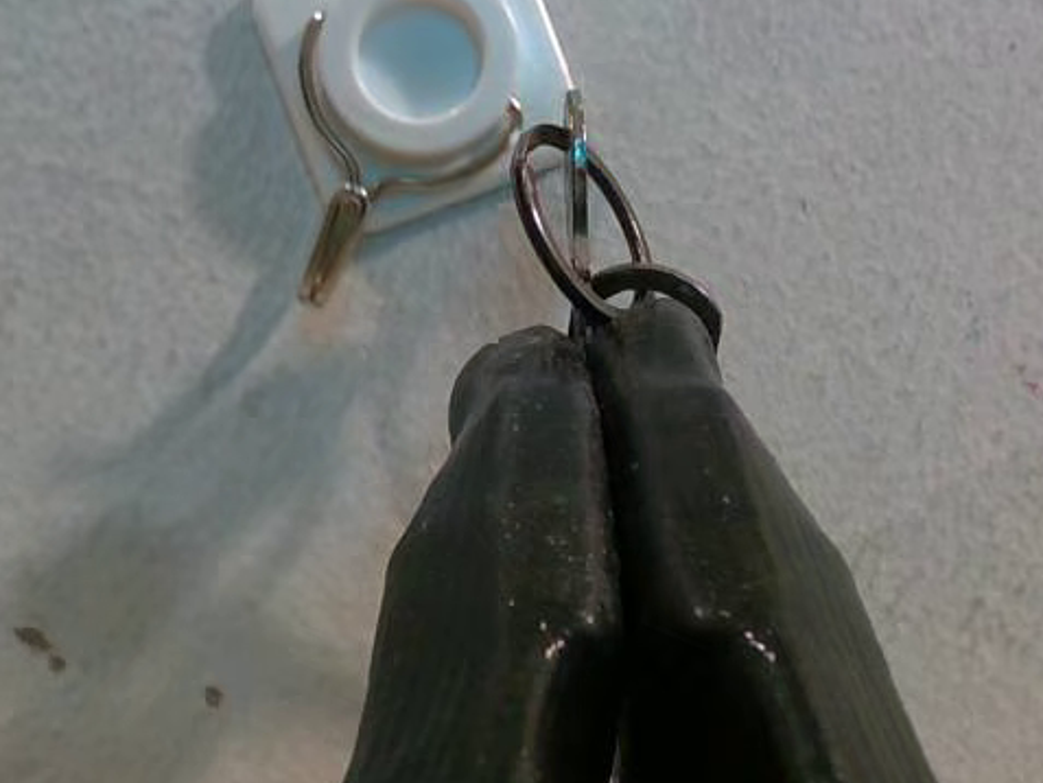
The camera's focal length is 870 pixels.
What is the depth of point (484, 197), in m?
0.14
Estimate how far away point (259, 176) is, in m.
0.14
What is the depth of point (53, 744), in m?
0.15
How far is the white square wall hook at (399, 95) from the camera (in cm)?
13.8
